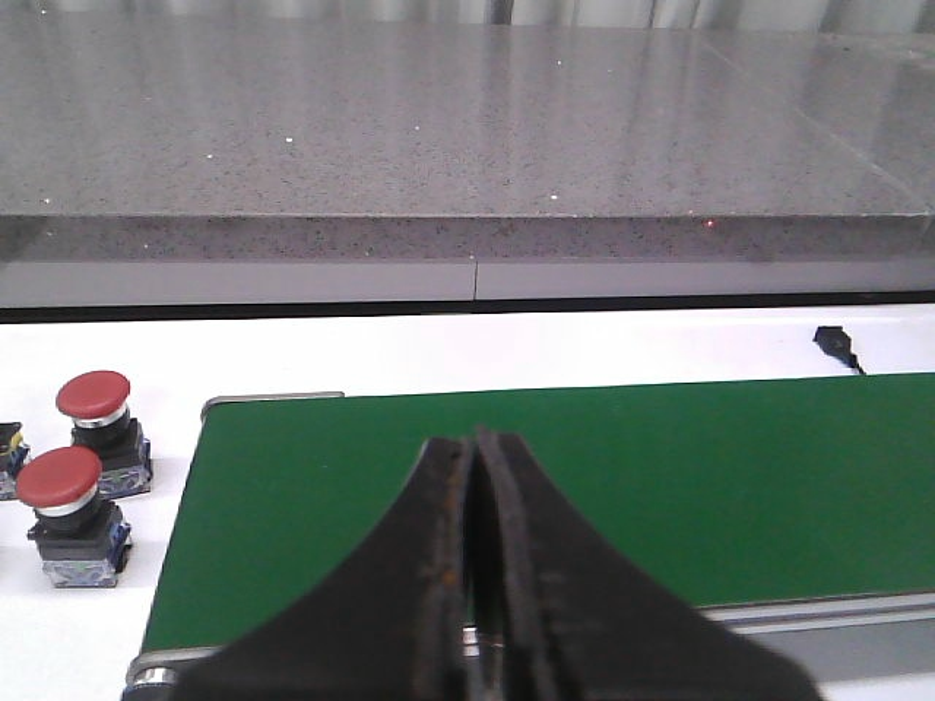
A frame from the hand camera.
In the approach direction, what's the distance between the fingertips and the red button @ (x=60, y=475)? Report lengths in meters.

Approximately 0.214 meters

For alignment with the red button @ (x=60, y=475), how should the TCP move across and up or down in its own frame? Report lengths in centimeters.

Left by 19.7 centimeters and down by 12.5 centimeters

